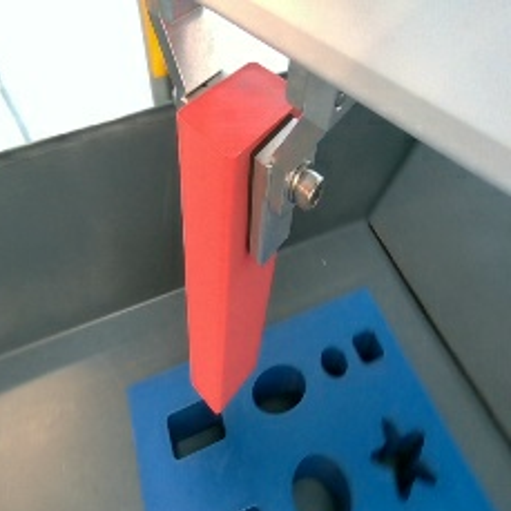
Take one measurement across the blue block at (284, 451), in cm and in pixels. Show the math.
Real size ≈ 22.9 cm
Opposite edges: (141, 472), (444, 429)
Apparent size = √((444 - 141)² + (472 - 429)²) = 306 px
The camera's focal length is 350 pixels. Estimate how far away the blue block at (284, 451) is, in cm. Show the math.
Distance from the camera = focal length · real size / apparent size = 350 · 22.9 / 306 = 26.2 cm
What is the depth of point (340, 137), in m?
0.369
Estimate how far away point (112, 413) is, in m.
0.331
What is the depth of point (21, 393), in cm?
34.4
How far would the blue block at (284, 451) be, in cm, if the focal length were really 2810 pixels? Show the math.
Distance from the camera = focal length · real size / apparent size = 2810 · 22.9 / 306 = 210.3 cm
